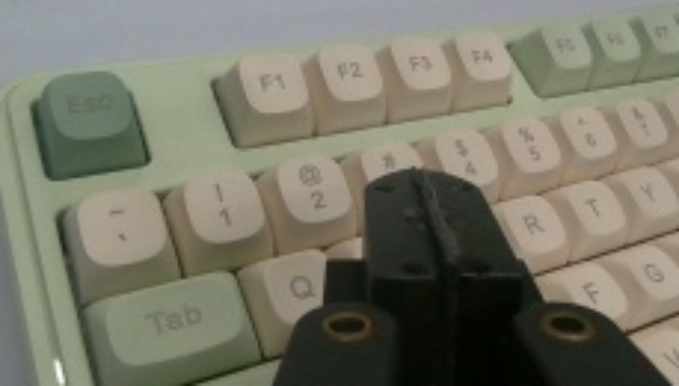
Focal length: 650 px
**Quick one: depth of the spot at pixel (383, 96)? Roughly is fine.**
0.15 m

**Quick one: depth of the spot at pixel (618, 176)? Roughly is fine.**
0.16 m

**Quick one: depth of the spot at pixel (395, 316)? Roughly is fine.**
0.08 m

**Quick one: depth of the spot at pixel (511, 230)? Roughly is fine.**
0.14 m

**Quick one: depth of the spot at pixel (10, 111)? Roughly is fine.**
0.13 m

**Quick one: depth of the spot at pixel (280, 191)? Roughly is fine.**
0.13 m

